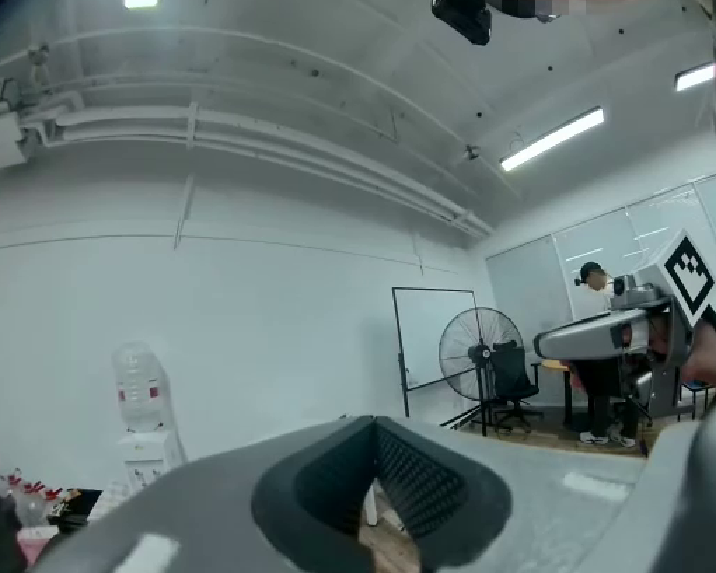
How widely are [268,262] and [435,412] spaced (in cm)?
225.0

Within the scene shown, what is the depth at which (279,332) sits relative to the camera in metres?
1.50

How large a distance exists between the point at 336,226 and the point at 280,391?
1.56 meters

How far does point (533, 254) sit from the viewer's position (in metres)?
2.44

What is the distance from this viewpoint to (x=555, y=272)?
2.17 meters

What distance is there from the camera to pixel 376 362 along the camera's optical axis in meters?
1.83

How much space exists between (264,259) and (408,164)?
238.9 centimetres

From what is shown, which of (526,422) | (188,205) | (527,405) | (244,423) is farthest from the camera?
(527,405)

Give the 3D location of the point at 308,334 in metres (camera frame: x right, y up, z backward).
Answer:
(-0.387, -0.369, -1.610)

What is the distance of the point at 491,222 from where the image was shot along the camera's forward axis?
9.928ft

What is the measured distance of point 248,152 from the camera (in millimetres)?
1395

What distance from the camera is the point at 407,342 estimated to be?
168.7 centimetres

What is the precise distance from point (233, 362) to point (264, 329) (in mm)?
311

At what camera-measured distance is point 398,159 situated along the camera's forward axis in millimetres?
2687

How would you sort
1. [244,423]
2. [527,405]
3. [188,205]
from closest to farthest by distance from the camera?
[244,423], [188,205], [527,405]

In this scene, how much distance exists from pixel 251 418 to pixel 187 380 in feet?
1.63

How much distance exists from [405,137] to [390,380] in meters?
2.89

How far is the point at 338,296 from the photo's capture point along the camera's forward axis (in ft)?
6.07

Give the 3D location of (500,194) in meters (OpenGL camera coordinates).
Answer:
(2.256, 1.548, -2.896)

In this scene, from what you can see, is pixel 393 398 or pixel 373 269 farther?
pixel 373 269

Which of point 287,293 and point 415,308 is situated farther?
point 415,308

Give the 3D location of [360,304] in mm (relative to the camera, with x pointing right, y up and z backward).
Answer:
(25, -168, -1941)

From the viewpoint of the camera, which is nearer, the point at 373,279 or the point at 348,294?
the point at 348,294
